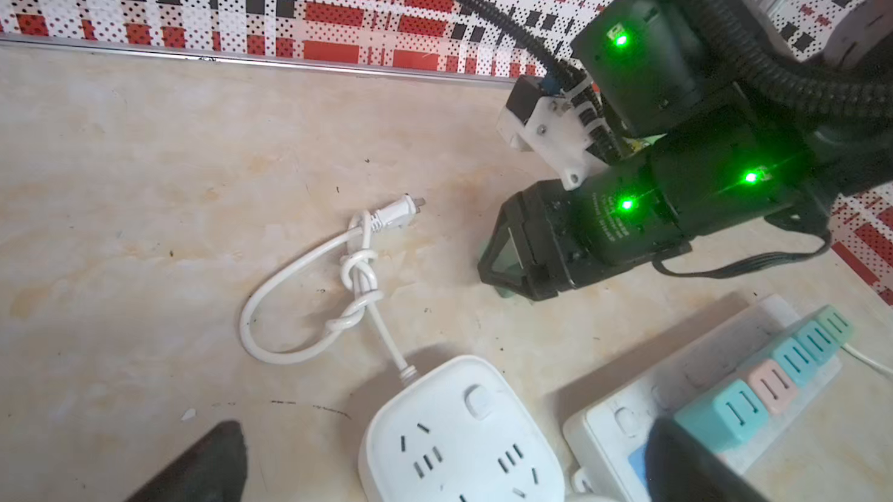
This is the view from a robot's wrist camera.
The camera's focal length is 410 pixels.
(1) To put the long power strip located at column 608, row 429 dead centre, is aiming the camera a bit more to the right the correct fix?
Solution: Yes
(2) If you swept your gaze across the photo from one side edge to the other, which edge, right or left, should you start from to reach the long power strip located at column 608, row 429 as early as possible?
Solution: Right
